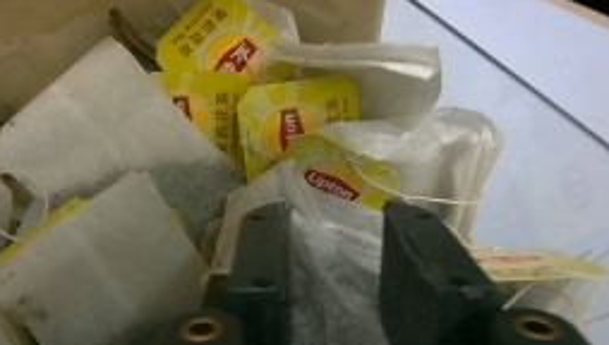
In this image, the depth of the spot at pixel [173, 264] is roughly 0.106 meters.
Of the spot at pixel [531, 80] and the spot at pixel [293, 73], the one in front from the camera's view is the spot at pixel [293, 73].
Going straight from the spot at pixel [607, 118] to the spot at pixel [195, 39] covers 0.273 meters.
